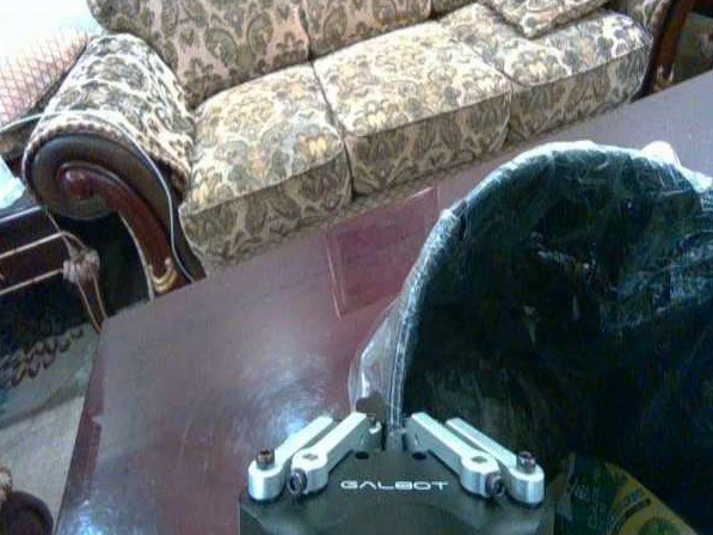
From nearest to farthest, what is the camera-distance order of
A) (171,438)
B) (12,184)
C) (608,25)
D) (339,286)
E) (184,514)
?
(184,514) < (171,438) < (339,286) < (12,184) < (608,25)

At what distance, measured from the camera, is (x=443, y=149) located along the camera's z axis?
1.268 metres

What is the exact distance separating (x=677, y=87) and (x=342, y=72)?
1015mm

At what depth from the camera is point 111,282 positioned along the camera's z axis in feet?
4.253

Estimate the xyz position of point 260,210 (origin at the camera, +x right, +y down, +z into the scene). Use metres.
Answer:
(-0.294, -0.132, 1.204)

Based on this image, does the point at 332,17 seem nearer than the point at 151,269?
No

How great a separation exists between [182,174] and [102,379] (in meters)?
0.599

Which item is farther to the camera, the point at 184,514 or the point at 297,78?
the point at 297,78

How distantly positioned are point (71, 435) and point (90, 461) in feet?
2.806

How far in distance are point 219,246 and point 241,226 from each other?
0.299 feet

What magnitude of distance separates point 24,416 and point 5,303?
11.96 inches

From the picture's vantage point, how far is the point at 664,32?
1333 millimetres

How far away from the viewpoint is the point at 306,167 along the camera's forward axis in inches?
46.88

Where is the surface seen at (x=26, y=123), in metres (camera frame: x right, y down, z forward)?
(-1.015, -0.332, 1.210)

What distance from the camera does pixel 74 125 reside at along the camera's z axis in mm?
1035

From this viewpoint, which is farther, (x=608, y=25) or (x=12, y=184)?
(x=608, y=25)

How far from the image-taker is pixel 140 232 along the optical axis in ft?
3.895

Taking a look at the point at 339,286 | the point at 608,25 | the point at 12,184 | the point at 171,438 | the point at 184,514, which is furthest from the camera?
the point at 608,25

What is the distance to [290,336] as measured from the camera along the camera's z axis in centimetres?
70.7

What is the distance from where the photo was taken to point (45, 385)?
1436mm

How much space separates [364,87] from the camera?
1328mm

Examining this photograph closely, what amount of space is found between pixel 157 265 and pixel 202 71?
63.1cm

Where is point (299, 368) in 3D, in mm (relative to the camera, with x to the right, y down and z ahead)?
(-97, 129, 662)
